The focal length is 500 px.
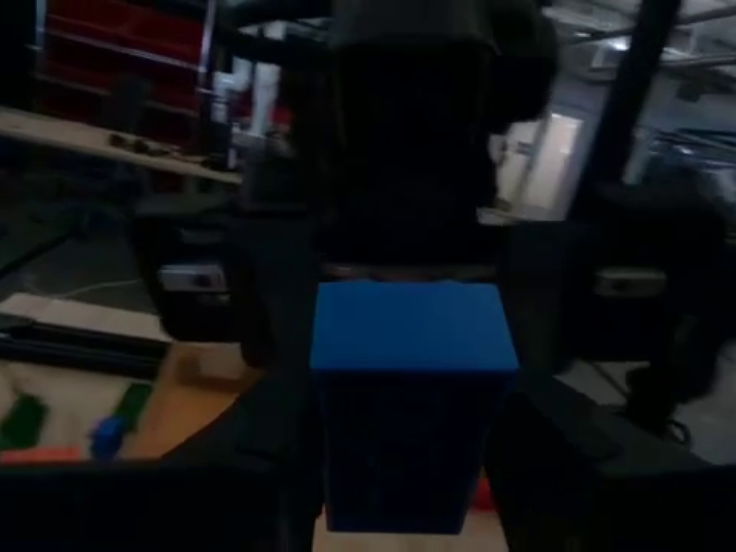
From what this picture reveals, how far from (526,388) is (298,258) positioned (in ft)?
0.283

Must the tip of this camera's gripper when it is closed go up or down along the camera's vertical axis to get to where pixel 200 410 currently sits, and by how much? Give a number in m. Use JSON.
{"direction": "down", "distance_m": 0.146}

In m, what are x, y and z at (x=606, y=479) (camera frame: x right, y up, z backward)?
(0.027, -0.023, -0.057)

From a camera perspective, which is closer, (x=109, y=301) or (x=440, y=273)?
(x=440, y=273)

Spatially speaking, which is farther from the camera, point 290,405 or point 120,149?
point 120,149

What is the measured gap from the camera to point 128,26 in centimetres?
364.6

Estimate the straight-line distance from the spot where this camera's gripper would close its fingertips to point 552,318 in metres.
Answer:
0.055

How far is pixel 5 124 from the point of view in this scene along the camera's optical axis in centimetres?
263.7

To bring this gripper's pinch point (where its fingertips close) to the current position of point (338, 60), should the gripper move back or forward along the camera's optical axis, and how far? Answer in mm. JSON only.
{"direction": "forward", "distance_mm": 31}

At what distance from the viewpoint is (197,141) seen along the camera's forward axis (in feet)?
10.094

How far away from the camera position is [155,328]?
0.760 m

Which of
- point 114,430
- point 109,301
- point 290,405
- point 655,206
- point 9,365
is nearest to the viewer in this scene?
point 290,405

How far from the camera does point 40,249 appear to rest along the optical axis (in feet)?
9.895

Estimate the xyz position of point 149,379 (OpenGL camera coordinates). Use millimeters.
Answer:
(-287, -136, -643)

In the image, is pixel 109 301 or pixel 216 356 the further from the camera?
pixel 109 301

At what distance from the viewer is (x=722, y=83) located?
14.487 feet

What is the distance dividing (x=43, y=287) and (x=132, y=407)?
2508 millimetres

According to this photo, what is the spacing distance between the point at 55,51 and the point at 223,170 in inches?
83.19

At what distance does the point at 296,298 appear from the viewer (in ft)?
0.477

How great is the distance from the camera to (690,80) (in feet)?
14.727

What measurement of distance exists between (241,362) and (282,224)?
1.764 feet

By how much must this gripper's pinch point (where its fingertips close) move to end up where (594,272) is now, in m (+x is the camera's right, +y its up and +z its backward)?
(0.063, 0.021, -0.047)

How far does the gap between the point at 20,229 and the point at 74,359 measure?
3238mm

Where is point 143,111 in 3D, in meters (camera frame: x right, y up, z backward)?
(-1.604, 1.175, -3.503)

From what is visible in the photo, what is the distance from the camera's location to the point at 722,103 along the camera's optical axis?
174.93 inches

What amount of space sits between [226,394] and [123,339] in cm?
17.4

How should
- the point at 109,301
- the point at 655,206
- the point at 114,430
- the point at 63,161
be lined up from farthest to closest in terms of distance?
the point at 63,161 → the point at 109,301 → the point at 114,430 → the point at 655,206
